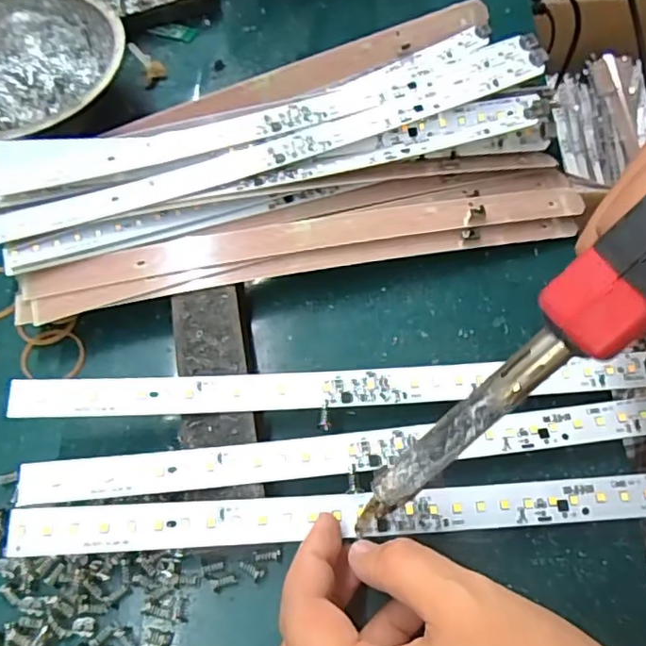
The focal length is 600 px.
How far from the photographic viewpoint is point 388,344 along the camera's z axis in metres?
0.294

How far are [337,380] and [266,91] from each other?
190 millimetres

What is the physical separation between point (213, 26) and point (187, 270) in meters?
0.214

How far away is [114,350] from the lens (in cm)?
30.5

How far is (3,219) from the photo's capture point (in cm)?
29.9

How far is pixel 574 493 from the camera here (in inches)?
9.58

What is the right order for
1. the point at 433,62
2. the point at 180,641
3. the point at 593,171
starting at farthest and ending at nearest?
1. the point at 593,171
2. the point at 433,62
3. the point at 180,641

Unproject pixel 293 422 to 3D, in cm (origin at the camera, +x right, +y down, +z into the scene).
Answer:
(-1.3, 4.4, 25.9)

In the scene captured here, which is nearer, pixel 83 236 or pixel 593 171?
pixel 83 236

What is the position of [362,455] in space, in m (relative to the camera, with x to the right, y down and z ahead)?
(0.017, 0.057, 0.251)

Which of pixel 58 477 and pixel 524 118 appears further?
pixel 524 118

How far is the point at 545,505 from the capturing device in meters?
0.242

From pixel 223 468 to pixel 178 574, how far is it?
48mm

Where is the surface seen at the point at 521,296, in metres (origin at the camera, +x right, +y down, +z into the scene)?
(0.101, -0.013, 0.303)

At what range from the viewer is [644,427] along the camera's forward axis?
258mm

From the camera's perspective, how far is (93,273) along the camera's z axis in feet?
0.976

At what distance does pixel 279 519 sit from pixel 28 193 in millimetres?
201

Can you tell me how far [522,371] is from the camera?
0.191 m

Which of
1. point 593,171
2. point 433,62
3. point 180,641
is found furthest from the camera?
point 593,171

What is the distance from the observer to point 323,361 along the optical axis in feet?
0.951

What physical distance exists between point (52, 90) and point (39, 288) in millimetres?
141

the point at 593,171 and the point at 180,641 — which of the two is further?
the point at 593,171

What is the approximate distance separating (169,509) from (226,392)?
5.7cm
